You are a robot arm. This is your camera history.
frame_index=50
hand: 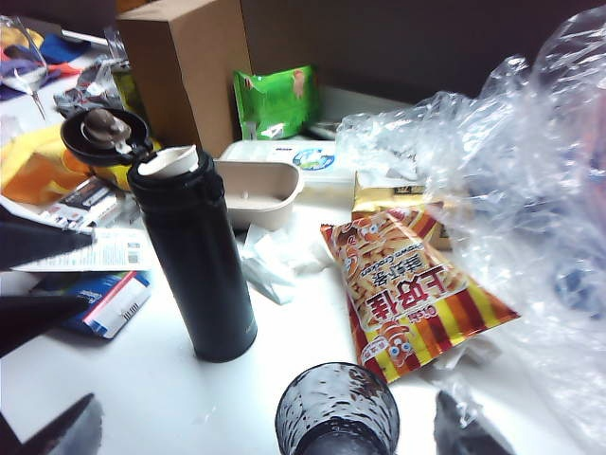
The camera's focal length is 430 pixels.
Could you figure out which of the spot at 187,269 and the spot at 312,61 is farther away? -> spot at 312,61
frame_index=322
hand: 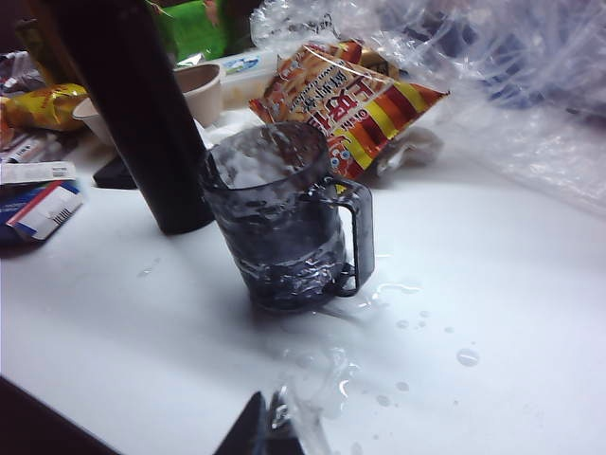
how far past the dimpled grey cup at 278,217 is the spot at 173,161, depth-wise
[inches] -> 4
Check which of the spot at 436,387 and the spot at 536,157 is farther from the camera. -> spot at 536,157
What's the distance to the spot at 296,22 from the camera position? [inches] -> 21
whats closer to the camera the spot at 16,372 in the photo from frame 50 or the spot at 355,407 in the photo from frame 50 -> spot at 355,407 in the photo from frame 50
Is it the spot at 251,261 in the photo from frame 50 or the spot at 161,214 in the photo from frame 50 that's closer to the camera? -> spot at 161,214 in the photo from frame 50
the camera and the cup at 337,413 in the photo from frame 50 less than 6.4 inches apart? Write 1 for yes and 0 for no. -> 0
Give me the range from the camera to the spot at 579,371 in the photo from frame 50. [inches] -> 15
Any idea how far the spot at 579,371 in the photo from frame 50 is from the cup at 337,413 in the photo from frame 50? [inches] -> 9
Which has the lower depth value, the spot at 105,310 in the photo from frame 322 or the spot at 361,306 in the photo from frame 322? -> spot at 361,306 in the photo from frame 322
